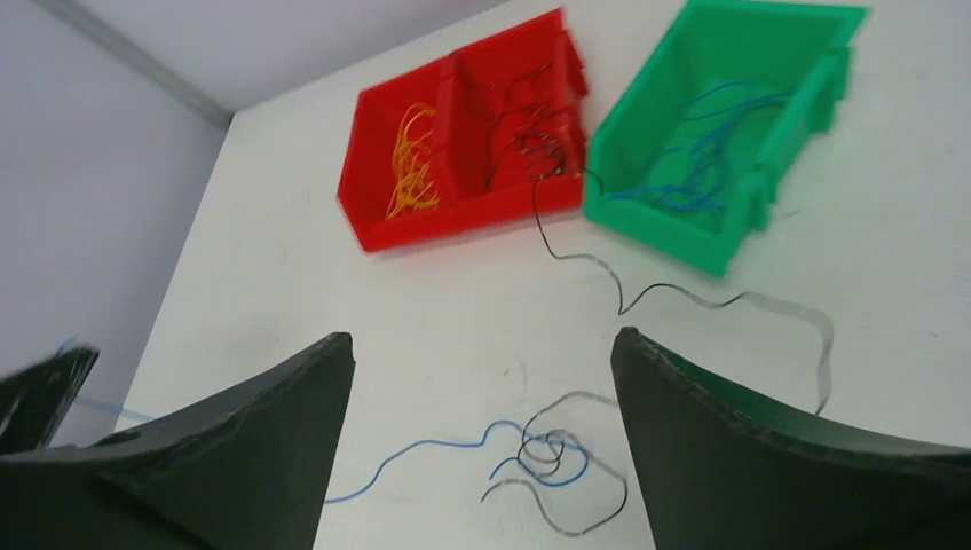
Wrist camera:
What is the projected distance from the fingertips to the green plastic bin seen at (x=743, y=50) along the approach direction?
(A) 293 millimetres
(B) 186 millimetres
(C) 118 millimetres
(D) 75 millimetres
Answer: (A) 293 millimetres
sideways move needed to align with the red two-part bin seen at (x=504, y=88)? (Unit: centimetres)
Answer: Right 2.0 centimetres.
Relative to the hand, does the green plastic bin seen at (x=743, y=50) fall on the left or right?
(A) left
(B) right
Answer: (B) right
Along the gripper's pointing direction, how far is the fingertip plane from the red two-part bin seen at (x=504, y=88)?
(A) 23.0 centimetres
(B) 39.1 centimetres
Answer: (B) 39.1 centimetres
